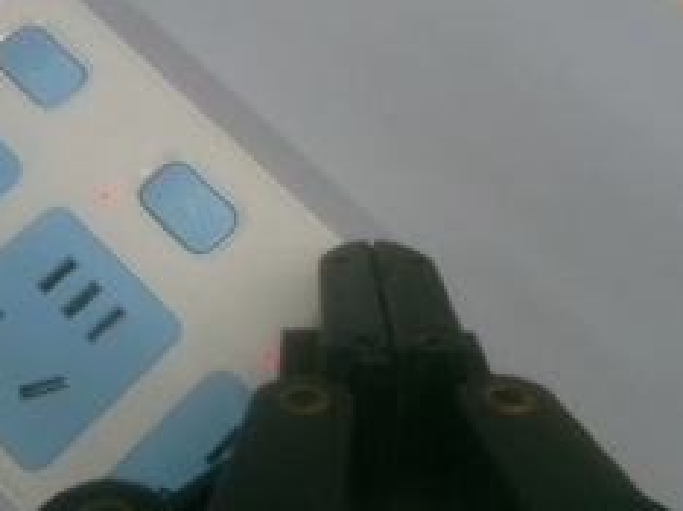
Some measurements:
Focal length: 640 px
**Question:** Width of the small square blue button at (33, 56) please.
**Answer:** In reality, the small square blue button at (33, 56) is 0.012 m wide.

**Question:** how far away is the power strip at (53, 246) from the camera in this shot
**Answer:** The picture puts the power strip at (53, 246) at a depth of 0.113 m.

